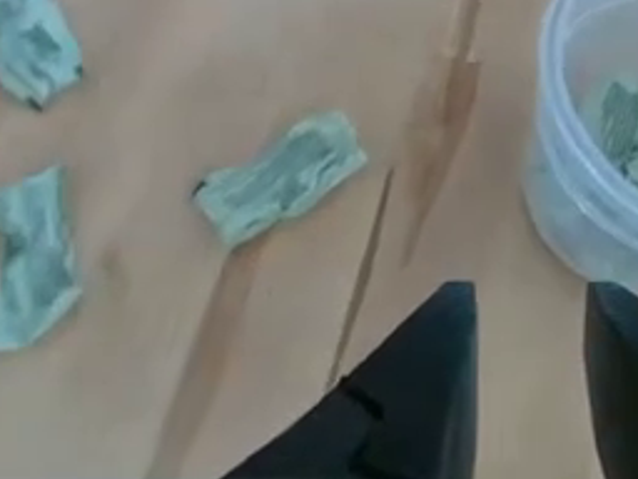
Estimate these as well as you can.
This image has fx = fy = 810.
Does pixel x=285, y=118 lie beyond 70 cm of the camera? no
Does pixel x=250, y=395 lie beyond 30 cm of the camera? no
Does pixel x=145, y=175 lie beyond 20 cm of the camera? yes
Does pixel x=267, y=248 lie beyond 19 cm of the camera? yes
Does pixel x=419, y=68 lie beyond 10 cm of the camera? yes
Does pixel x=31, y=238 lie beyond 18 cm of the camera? yes
